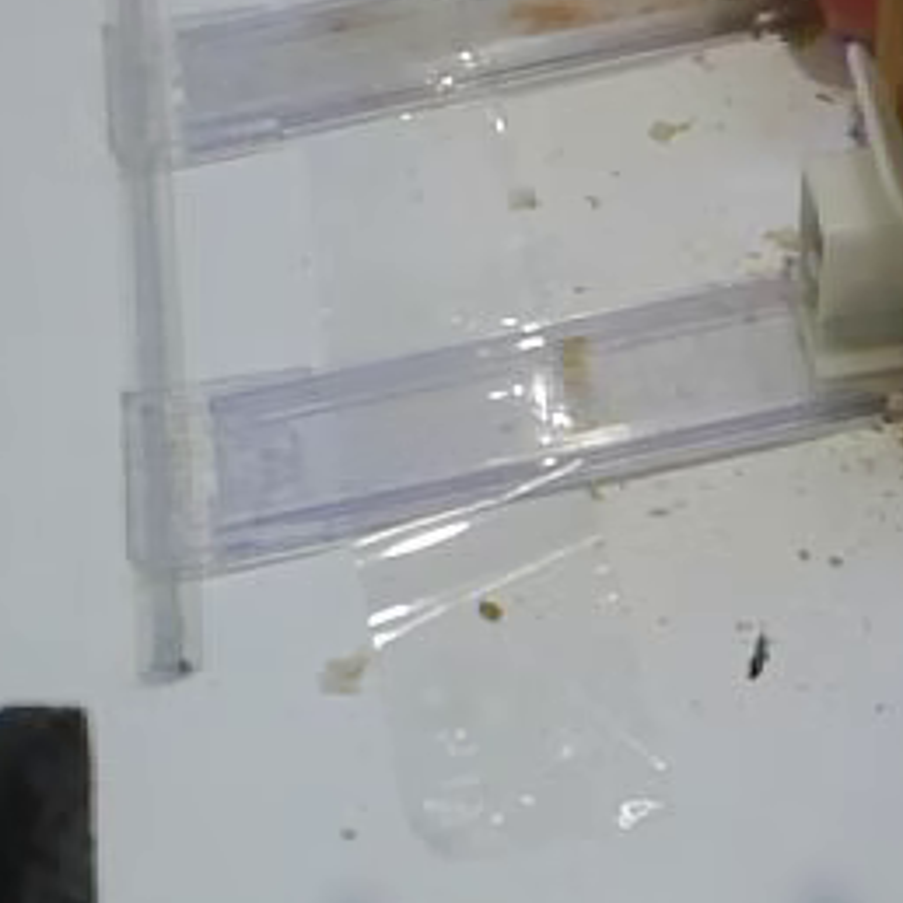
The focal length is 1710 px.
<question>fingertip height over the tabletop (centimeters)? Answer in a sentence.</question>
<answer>The fingertips are 15.7 centimetres off the tabletop.</answer>
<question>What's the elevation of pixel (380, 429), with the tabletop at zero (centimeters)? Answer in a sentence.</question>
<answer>Pixel (380, 429) is 0.0 centimetres above the tabletop.</answer>
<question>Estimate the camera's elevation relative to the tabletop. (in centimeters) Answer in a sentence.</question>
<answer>The camera is 27.3 centimetres above the tabletop.</answer>
